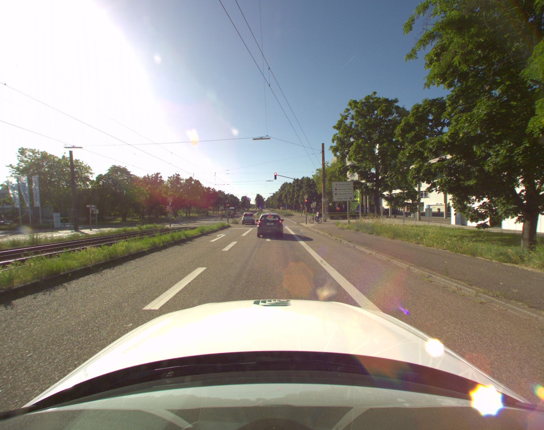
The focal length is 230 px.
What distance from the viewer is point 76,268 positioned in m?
5.75

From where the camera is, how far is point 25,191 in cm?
4261

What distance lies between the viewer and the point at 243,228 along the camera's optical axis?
22.9 meters

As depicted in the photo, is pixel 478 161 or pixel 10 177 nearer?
pixel 478 161

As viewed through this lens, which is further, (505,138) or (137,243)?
(137,243)

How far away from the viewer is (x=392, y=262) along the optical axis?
696 centimetres

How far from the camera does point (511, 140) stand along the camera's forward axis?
6.46 m

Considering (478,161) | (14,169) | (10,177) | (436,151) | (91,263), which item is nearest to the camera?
(91,263)

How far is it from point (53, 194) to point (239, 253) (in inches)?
2440

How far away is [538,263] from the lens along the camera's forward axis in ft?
18.8

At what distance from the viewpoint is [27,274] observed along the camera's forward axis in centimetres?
482

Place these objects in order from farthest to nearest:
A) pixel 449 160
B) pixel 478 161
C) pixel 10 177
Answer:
1. pixel 10 177
2. pixel 478 161
3. pixel 449 160

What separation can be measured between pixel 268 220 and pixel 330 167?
58099 millimetres

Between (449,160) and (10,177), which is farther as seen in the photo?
(10,177)

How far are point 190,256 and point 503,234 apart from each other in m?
22.8

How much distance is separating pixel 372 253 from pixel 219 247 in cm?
634

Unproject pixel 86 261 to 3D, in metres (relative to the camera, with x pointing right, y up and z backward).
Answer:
(-5.15, -1.27, -6.20)

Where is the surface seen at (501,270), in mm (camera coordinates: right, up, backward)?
(5490, -1310, -5504)

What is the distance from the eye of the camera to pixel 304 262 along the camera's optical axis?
6967 mm

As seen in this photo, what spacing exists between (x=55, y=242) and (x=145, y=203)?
135ft

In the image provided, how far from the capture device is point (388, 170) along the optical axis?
829 inches

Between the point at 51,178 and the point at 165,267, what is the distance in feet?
203

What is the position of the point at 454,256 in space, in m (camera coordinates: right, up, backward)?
(5.65, -1.29, -7.11)
